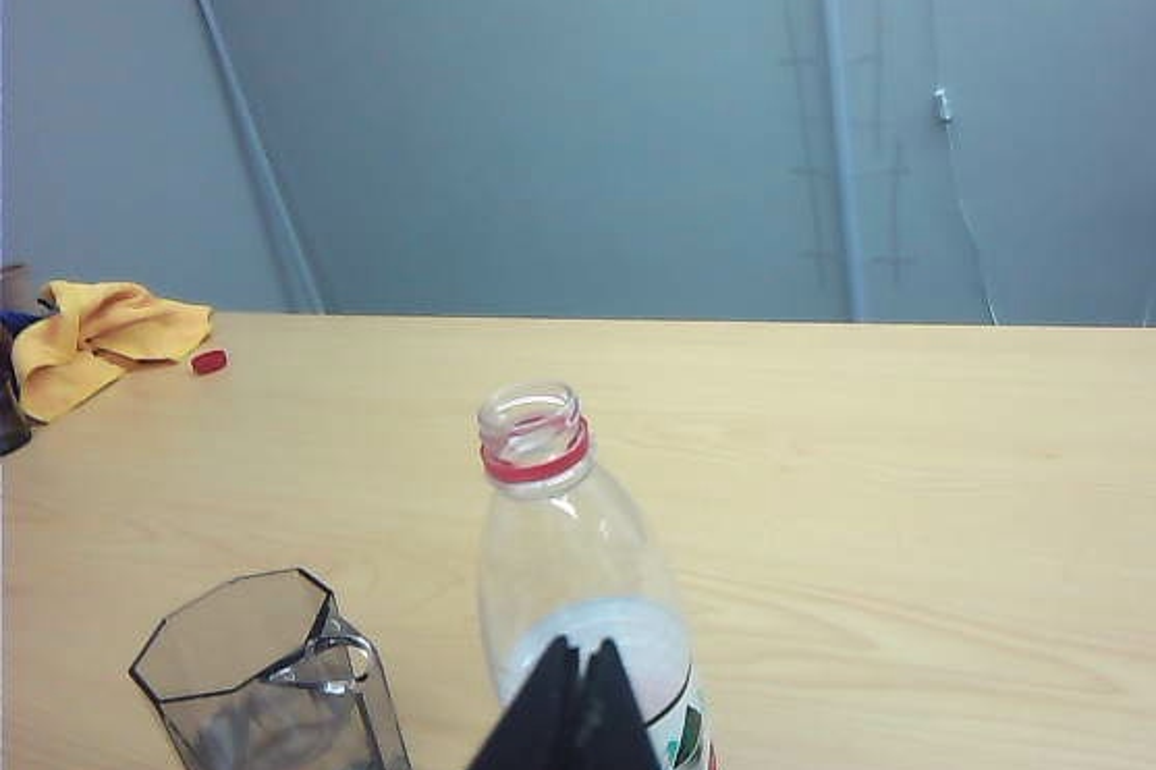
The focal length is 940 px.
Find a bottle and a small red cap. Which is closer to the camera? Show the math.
Bottle: at (573, 569), depth ≈ 27.2 cm
Small red cap: at (204, 362), depth ≈ 96.2 cm
Depths: 27.2 < 96.2
Answer: bottle
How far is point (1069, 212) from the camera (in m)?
1.80
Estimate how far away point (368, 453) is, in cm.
74.5
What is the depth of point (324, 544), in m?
0.64
